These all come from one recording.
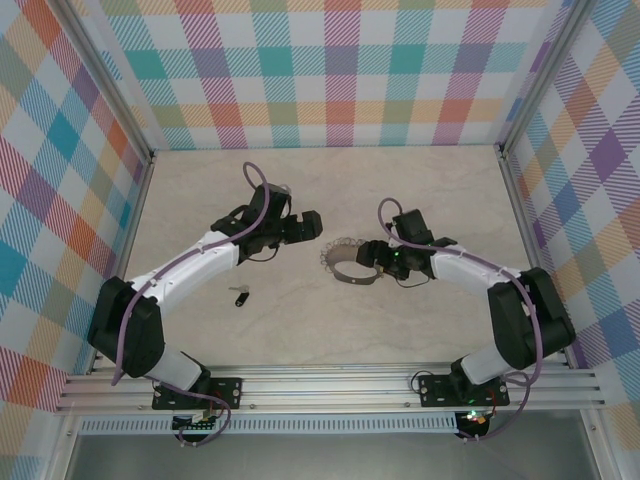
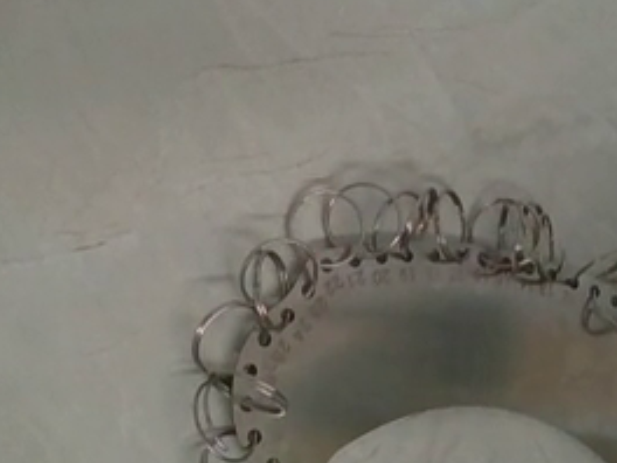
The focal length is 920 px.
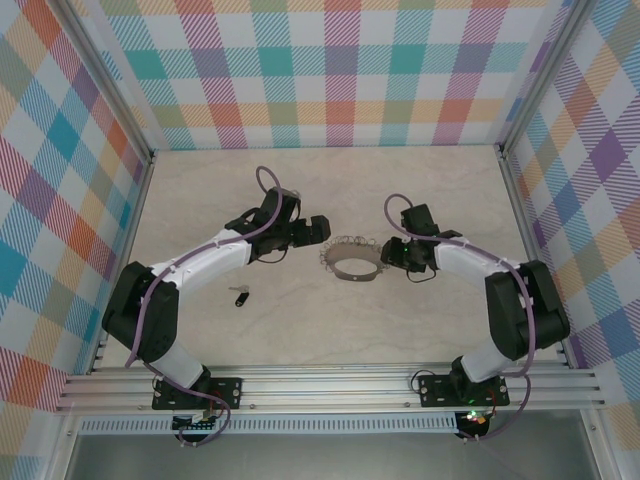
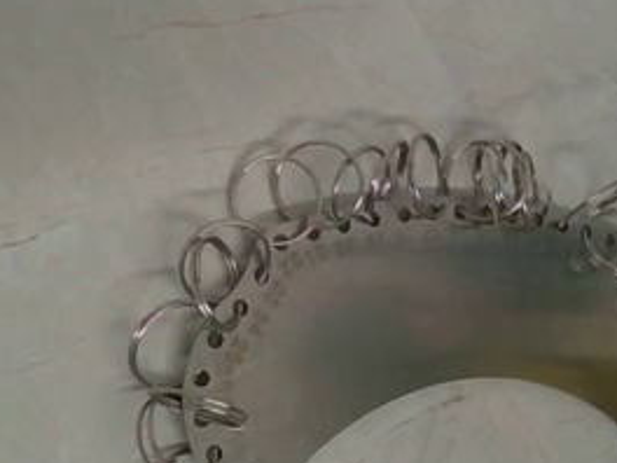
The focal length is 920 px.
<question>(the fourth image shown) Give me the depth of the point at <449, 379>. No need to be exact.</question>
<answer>Approximately 255 mm</answer>
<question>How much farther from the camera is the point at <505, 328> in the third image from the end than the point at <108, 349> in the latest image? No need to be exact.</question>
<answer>93 mm</answer>
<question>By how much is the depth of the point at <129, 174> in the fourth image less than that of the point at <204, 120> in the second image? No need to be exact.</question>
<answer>46 mm</answer>
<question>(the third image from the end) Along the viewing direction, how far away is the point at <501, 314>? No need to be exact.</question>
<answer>Approximately 302 mm</answer>
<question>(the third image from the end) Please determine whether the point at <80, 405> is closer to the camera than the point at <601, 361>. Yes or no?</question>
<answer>Yes</answer>
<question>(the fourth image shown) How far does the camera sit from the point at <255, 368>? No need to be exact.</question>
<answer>Approximately 226 mm</answer>
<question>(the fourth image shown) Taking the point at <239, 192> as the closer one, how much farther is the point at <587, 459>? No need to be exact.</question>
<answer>Approximately 49 mm</answer>
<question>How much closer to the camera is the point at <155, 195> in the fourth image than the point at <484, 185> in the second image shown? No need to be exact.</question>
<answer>88 mm</answer>
